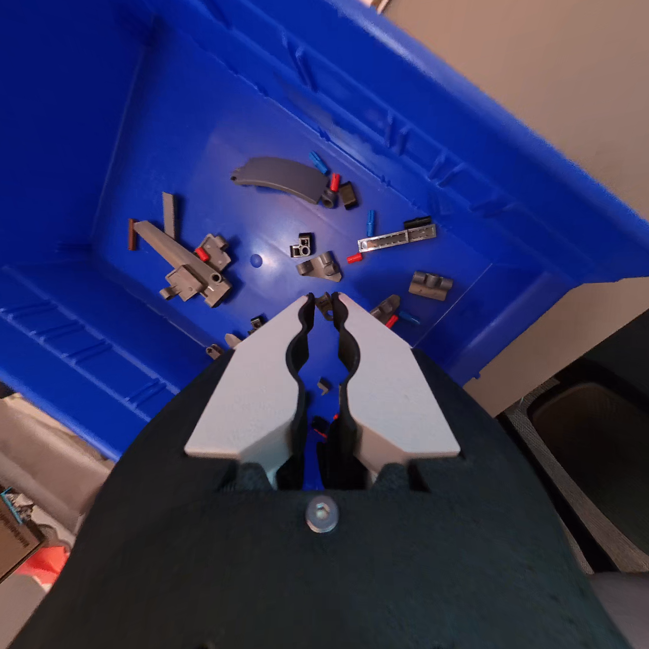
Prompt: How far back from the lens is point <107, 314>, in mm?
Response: 207 mm.

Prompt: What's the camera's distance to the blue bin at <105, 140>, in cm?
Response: 19 cm.

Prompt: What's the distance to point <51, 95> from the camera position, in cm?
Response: 16 cm.

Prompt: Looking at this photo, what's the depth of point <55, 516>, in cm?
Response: 30 cm.

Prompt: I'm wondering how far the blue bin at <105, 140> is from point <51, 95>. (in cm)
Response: 4 cm.

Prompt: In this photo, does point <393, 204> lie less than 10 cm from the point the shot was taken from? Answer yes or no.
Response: No.

